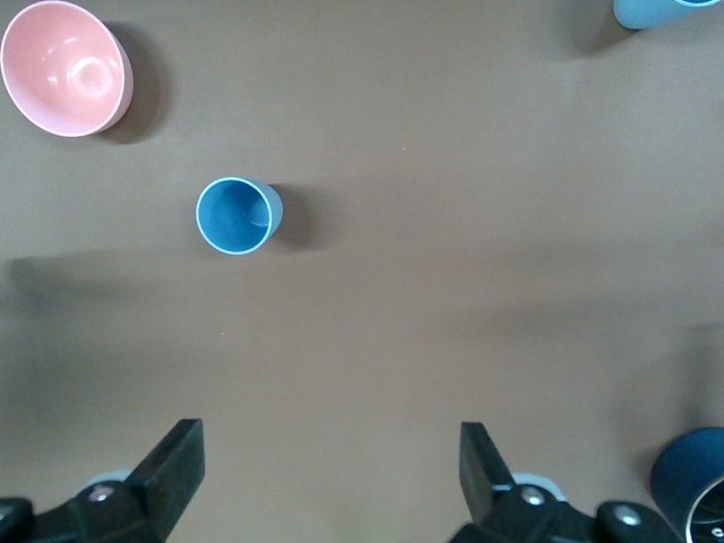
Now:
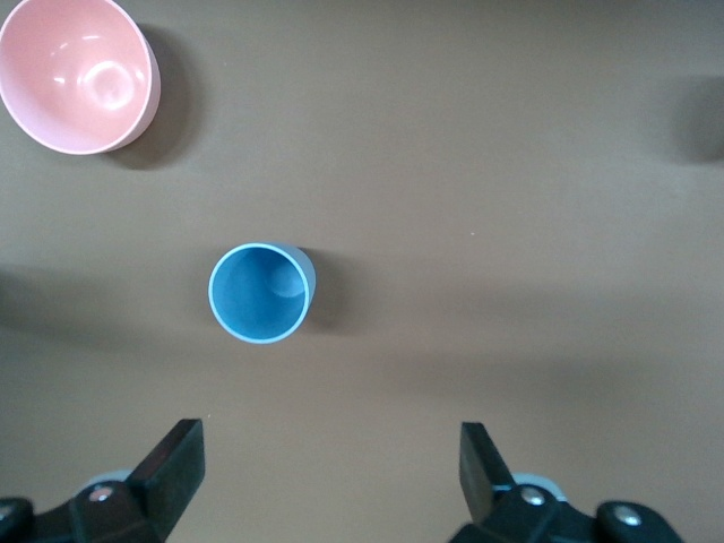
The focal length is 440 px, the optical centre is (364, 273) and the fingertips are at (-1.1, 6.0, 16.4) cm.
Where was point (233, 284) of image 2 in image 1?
[217, 213]
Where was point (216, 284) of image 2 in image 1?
[201, 213]
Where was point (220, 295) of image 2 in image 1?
[205, 221]
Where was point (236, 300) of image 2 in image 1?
[220, 224]
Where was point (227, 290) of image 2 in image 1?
[212, 217]
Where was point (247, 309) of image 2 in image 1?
[230, 233]
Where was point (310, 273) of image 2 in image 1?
[273, 198]
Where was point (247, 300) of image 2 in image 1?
[230, 227]
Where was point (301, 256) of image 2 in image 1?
[267, 188]
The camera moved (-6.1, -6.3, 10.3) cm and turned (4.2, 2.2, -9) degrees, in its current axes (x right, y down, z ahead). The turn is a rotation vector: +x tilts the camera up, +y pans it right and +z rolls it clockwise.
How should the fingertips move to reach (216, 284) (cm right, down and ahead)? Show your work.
Same point in image 1: (201, 213)
Lens distortion: small
Without the rotation = (201, 213) rotated by (-4.2, -2.2, 9) degrees = (192, 219)
Disparity in y = 219 − 284 = -65 px
Pixels from centre = 219 − 273 = -54 px
Depth = (focal length × move down − pixels from centre × move ahead) ÷ disparity = (440 × (-6.3) − (-54) × 10.3) ÷ (-65) = (-2772 − (-556.2)) ÷ (-65) = -2215.8 ÷ (-65) = 34.1 cm
Right of the camera = (x − centre x) × depth ÷ focal length = (216 − 364) × 34.1 ÷ 440 = -11.5 cm
Down from the camera = (y − centre y) × depth ÷ focal length = (284 − 273) × 34.1 ÷ 440 = 0.9 cm
From the fingertips = (right, down, depth) − fingertips = (-11.5, 0.9, 34.1) − (-1.1, 6.0, 16.4) = (-10.4, -5.1, 17.7) cm
Is that point where the fingertips would close? no
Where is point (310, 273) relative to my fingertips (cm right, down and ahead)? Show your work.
Same point in image 1: (273, 198)
Lens distortion: small
Without the rotation = (273, 198) rotated by (-4.2, -2.2, 9) degrees = (267, 216)
Disparity in y = 216 − 273 = -57 px
Pixels from centre = 216 − 273 = -57 px
Depth = (focal length × move down − pixels from centre × move ahead) ÷ disparity = (440 × (-6.3) − (-57) × 10.3) ÷ (-57) = (-2772 − (-587.1)) ÷ (-57) = -2184.9 ÷ (-57) = 38.3 cm
Right of the camera = (x − centre x) × depth ÷ focal length = (310 − 364) × 38.3 ÷ 440 = -4.7 cm
Down from the camera = (y − centre y) × depth ÷ focal length = (273 − 273) × 38.3 ÷ 440 = 0.0 cm
From the fingertips = (right, down, depth) − fingertips = (-4.7, 0.0, 38.3) − (-1.1, 6.0, 16.4) = (-3.6, -6.0, 21.9) cm
Is that point where the fingertips would close? no
